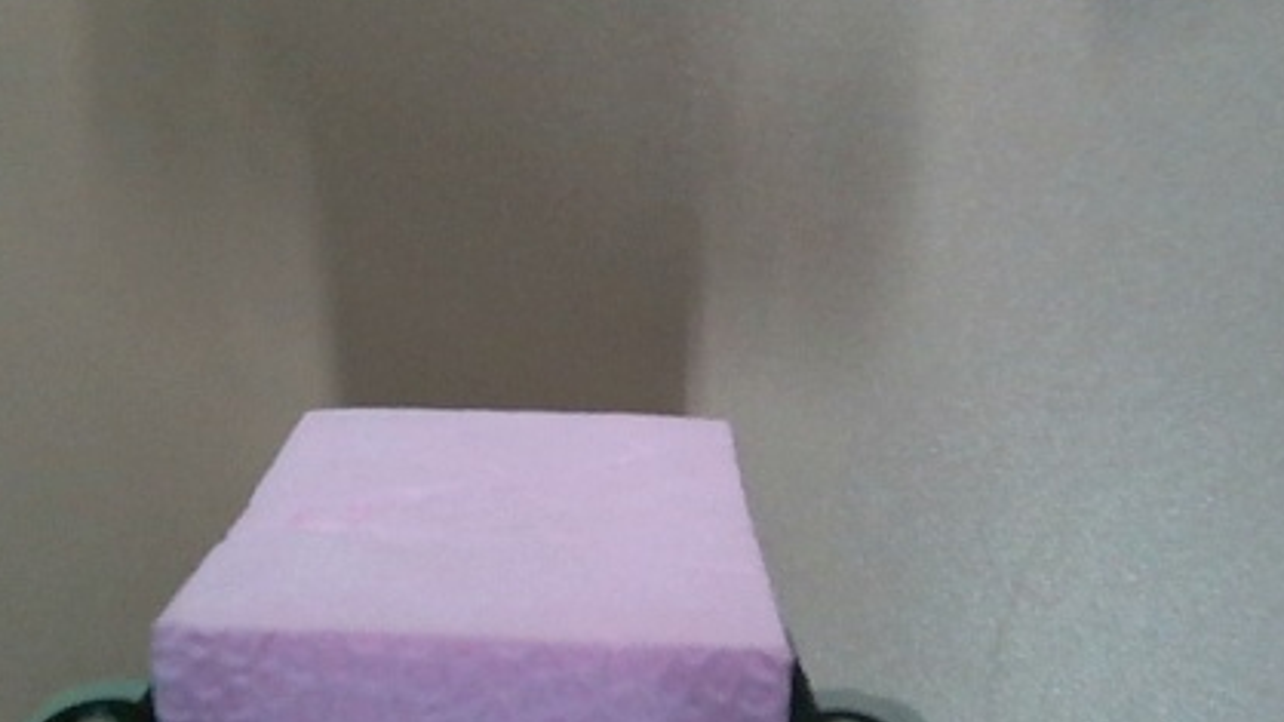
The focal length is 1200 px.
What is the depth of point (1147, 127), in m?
0.19
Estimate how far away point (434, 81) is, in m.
0.21
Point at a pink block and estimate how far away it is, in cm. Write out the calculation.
Position in the image: (477, 668)
Edges: (155, 674), (790, 674)
Size in the image = 790 - 155 = 635 px
True size ~ 5.9 cm
Distance = focal length * true size / size in the image = 1200 * 5.9 / 635 = 11.1 cm
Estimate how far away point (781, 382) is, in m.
0.20
